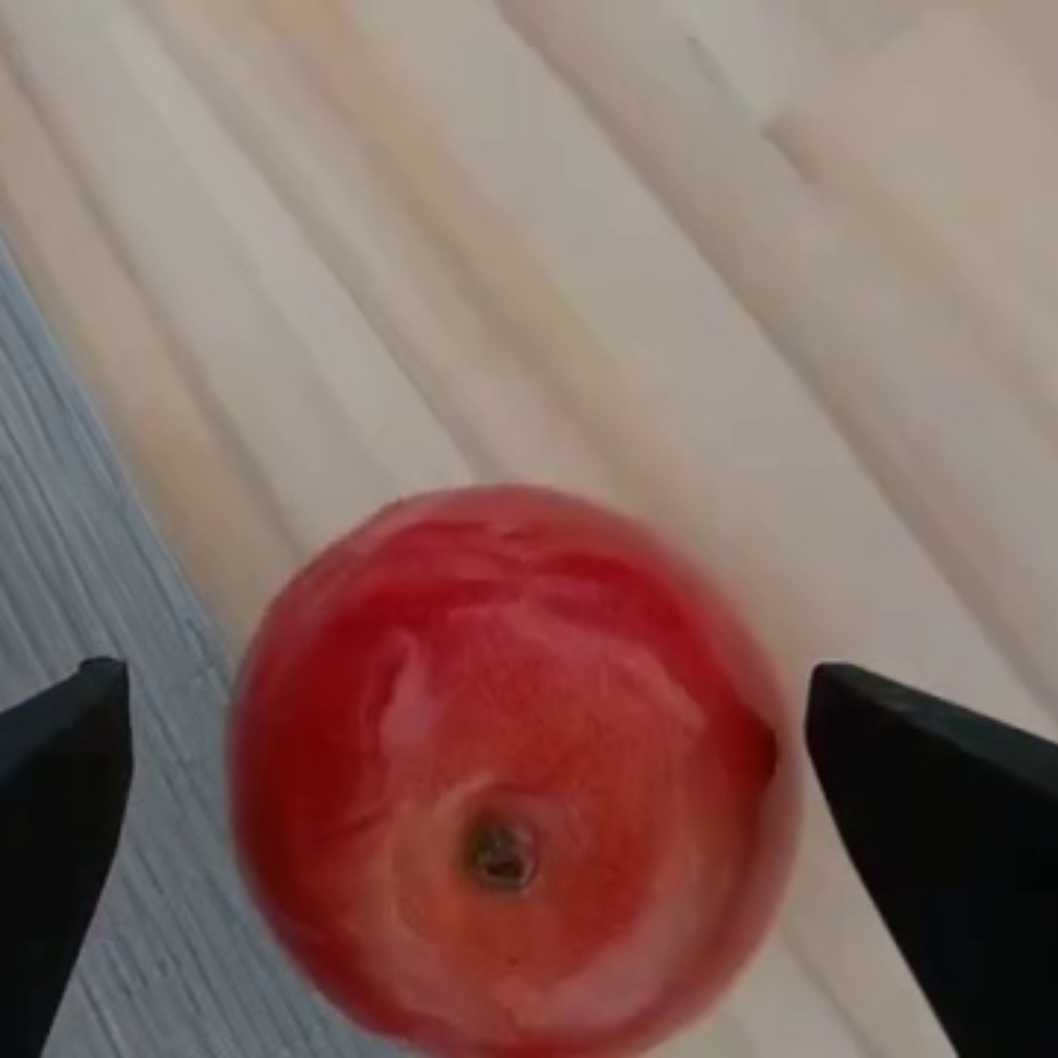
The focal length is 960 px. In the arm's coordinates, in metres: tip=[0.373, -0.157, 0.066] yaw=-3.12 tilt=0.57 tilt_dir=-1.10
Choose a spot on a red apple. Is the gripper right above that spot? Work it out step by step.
Red apple: pixel (489, 780)
Spot straight below the gripper: (489, 698)
Error right in the image: about 0.001 m
Error up in the image: about -0.009 m
Image right, in the arm's axes = (cos(yaw), sin(yaw)) = (cos(-3.12), sin(-3.12)) = (-1.000, -0.022)
Image up, in the arm's axes = (-sin(yaw), cos(yaw)) = (0.022, -1.000)
Move = error right * image right + error up * image up = 0.001 * (-1.000, -0.022) + (-0.009) * (0.022, -1.000) = (-0.001, 0.009) m
New position = tip + move = (0.373, -0.157) + (-0.001, 0.009) = (0.372, -0.148) m
Distance to move = sqrt((-0.001)^2 + 0.009^2) = 0.009 m
Lined up (within 0.02 m)? 0.009 < 0.02, so yes
